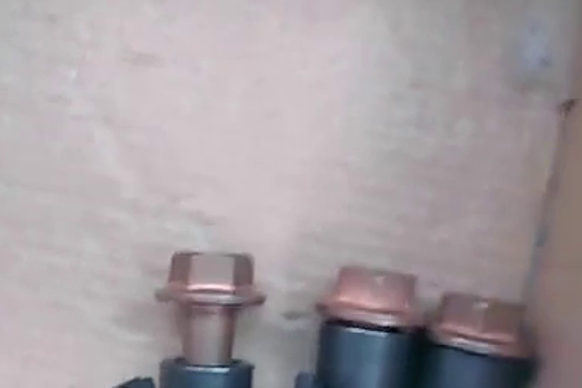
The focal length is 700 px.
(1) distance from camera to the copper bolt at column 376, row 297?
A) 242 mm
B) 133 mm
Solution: B)
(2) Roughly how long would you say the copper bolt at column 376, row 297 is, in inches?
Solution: 0.7 in
